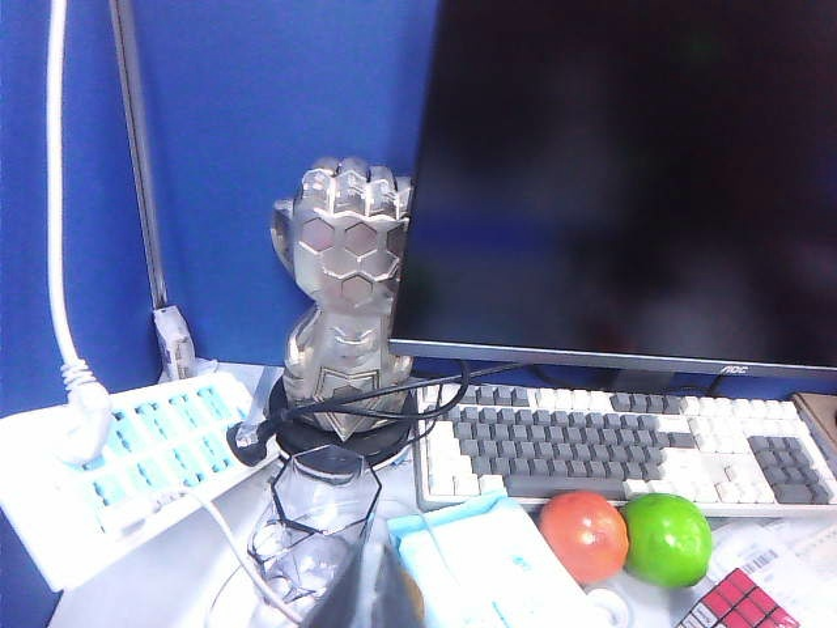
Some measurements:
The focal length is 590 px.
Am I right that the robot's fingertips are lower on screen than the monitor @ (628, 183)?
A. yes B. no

A

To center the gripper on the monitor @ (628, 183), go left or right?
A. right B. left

A

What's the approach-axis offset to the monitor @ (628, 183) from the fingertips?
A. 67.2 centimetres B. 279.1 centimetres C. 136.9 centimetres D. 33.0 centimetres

D

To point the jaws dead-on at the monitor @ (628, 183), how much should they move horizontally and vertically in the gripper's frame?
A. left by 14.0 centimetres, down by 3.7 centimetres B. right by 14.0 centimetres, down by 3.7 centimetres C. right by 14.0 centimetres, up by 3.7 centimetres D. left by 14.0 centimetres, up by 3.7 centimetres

B

